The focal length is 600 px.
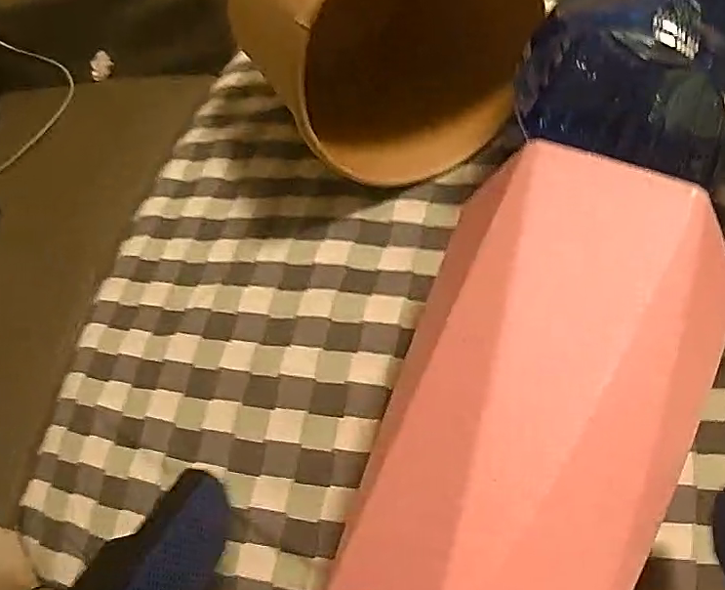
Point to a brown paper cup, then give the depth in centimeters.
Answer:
(396, 51), 23.0 centimeters

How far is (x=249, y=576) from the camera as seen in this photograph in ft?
0.453

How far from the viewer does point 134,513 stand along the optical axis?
154mm

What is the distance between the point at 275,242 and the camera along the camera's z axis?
19.5 cm

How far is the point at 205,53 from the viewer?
26.10 inches

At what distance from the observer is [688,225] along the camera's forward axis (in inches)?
3.81

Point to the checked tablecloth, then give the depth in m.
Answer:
(240, 324), 0.180 m

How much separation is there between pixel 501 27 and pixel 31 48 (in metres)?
0.803

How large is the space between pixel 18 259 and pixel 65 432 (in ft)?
1.547

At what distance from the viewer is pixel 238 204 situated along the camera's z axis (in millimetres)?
210

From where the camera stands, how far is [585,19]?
0.458ft

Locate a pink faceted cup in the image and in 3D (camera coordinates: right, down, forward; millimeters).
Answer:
(538,402), at (27, 17, 90)

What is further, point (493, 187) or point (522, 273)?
point (493, 187)

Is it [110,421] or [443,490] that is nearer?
[443,490]

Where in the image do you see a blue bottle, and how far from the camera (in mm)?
(655, 70), 128 mm

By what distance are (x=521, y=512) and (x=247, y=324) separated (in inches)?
4.50

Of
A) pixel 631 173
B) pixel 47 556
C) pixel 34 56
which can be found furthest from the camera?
pixel 34 56

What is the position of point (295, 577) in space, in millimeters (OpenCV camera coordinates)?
(-19, 68, 136)

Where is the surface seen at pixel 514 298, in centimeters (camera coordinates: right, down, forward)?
(2.6, 0.1, 9.9)

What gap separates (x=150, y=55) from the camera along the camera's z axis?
0.688 m

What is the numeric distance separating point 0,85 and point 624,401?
0.993 m
